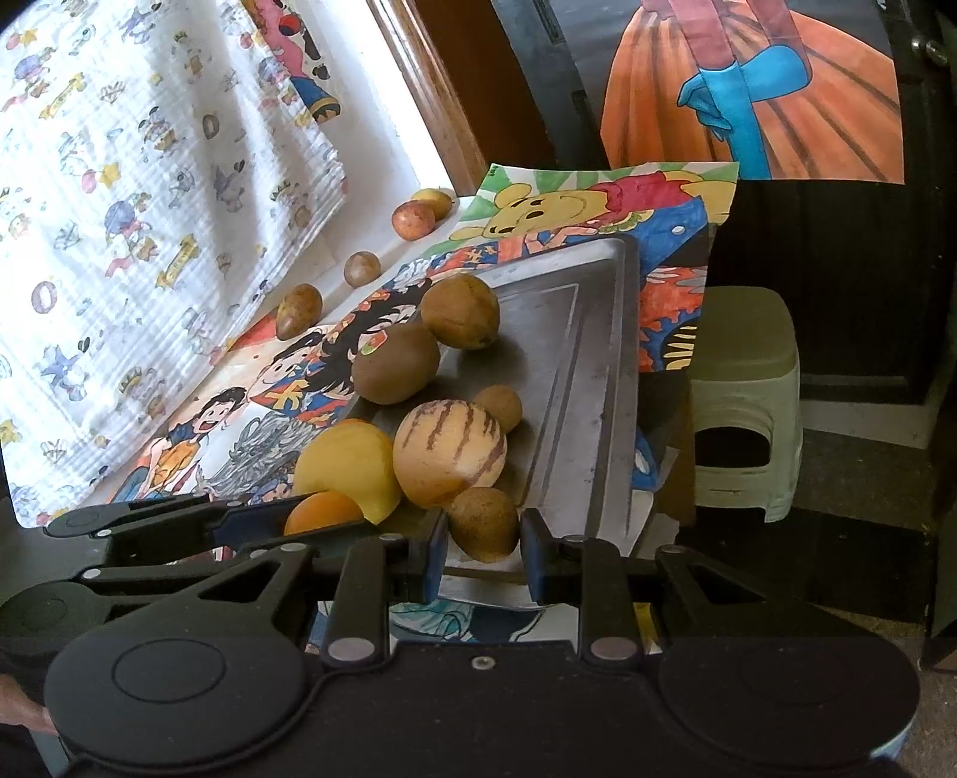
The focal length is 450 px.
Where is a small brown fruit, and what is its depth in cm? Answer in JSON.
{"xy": [482, 523], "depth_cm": 13.4}
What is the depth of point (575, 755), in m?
0.037
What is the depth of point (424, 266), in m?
0.500
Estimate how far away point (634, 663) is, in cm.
5.1
